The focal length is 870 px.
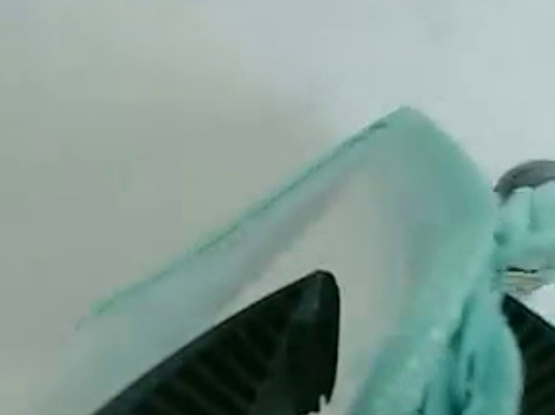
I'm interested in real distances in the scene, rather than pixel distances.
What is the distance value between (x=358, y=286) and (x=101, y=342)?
0.321 ft

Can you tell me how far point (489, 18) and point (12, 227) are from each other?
0.667 ft

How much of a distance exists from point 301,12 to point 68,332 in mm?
152

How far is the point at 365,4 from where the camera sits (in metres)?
0.350

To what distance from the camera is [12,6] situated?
0.370 metres

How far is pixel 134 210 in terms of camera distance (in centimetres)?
34.6

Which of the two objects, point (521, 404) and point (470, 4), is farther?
point (470, 4)

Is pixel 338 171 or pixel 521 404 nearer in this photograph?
pixel 521 404

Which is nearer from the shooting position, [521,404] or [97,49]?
[521,404]

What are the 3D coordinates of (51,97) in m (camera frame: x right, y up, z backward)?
(-0.089, 0.044, -0.360)

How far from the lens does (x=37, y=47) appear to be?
36.5 centimetres

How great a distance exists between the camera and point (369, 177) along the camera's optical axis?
33.3 centimetres

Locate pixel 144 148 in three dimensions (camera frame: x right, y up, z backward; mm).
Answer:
(-51, 23, -351)

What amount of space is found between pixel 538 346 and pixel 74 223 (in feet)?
0.858

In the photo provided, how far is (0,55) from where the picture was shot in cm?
36.7

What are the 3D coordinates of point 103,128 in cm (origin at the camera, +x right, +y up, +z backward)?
(-6.8, 3.1, -35.5)

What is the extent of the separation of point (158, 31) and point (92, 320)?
0.116 meters

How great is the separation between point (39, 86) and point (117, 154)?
0.141ft

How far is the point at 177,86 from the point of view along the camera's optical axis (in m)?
0.354

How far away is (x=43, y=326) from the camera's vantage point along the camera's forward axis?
13.44 inches

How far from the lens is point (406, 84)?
1.121 ft
